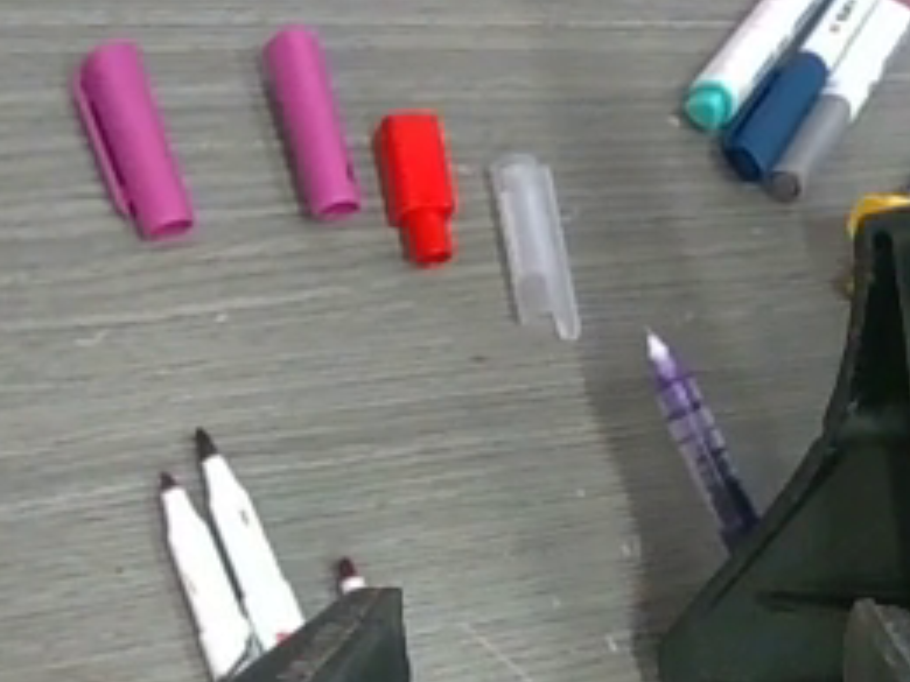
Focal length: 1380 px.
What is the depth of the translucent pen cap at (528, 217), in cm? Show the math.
Actual size ≈ 3.9 cm
Opposite edges: (517, 156), (548, 318)
Apparent size = √((548 - 517)² + (318 - 156)²) = 165 px
Depth = focal length × actual size / apparent size = 1380 × 3.9 / 165 = 32.6 cm
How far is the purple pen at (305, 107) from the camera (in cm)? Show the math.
Actual size ≈ 4.4 cm
Opposite edges: (286, 29), (333, 219)
Apparent size = √((333 - 286)² + (219 - 29)²) = 196 px
Depth = focal length × actual size / apparent size = 1380 × 4.4 / 196 = 31.0 cm
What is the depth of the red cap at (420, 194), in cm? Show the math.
Actual size ≈ 3.4 cm
Opposite edges: (405, 115), (433, 262)
Apparent size = √((433 - 405)² + (262 - 115)²) = 150 px
Depth = focal length × actual size / apparent size = 1380 × 3.4 / 150 = 31.3 cm
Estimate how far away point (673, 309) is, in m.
0.34
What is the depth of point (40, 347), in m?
0.28
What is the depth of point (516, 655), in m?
0.30
